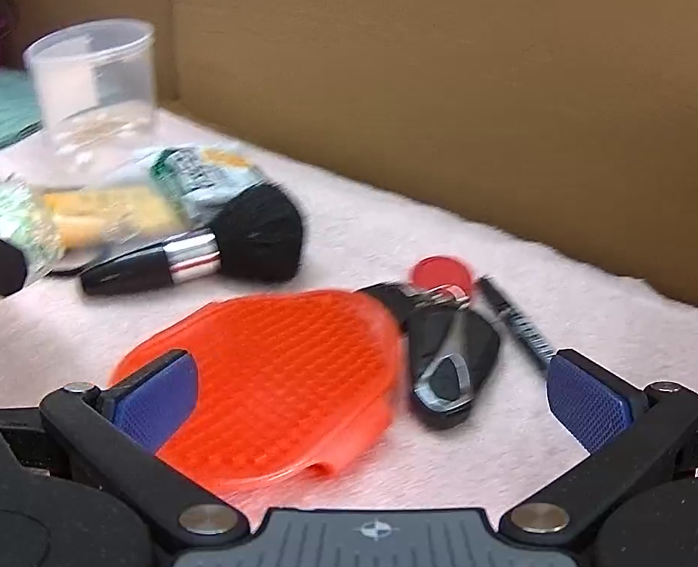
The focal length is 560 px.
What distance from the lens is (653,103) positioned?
0.895 ft

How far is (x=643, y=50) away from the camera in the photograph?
261mm

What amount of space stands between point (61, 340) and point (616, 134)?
1.001ft

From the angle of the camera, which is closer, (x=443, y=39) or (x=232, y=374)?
(x=232, y=374)

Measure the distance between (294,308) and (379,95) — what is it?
0.193 metres

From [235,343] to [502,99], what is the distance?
21.9cm

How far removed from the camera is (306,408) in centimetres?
18.6

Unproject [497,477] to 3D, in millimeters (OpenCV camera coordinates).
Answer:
(50, 67, 183)

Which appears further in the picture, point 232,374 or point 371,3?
point 371,3

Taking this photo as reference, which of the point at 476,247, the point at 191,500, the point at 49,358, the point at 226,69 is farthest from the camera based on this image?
the point at 226,69

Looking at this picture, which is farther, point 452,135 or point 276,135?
point 276,135

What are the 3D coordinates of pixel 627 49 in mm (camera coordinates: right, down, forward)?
(153, -126, 266)

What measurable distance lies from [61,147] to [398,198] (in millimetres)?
232

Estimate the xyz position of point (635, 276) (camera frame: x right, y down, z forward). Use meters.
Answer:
(0.179, -0.001, 0.325)

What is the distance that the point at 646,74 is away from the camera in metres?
0.267

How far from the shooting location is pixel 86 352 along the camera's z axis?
0.216 metres

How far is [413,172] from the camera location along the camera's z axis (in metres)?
0.377

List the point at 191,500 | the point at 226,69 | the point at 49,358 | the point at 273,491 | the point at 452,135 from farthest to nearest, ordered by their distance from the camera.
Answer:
the point at 226,69, the point at 452,135, the point at 49,358, the point at 273,491, the point at 191,500

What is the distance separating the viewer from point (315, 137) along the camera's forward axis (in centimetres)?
40.7

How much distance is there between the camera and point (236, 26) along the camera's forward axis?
1.309ft

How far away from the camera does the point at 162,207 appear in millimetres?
292

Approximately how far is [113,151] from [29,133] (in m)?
0.118

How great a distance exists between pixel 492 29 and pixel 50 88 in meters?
0.280
